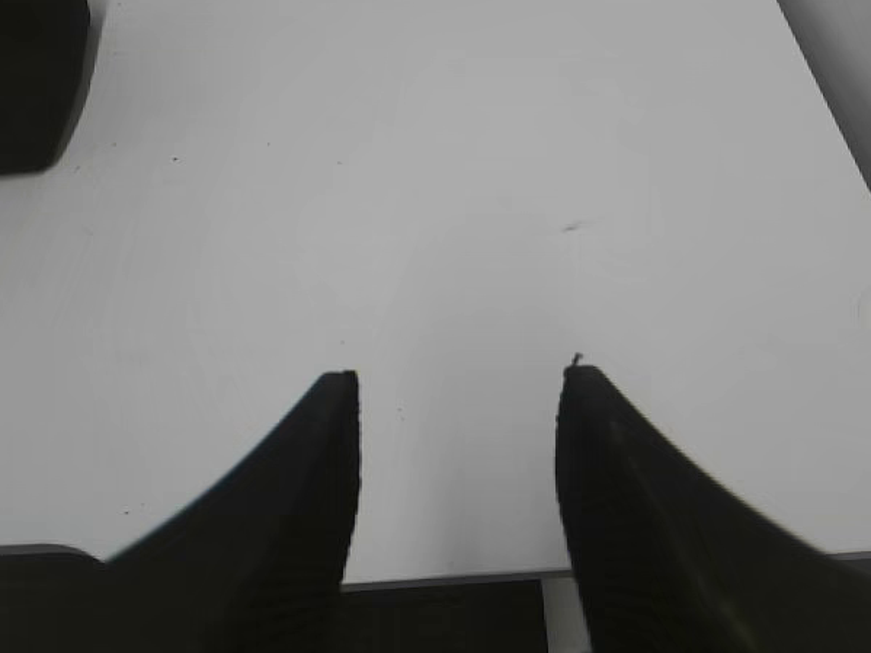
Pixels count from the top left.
Input: Report the horizontal and vertical correction that brings the gripper in line with the bag at [37, 60]. I need it in centimeters. Answer in JSON. Count left and down as positive.
Output: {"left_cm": 22.2, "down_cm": -2.1}
Input: What is the forward (approach-axis) distance from the jaw tips to the bag at [37, 60]? I need it in centimeters. Answer in JSON.
Output: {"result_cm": 30.6}
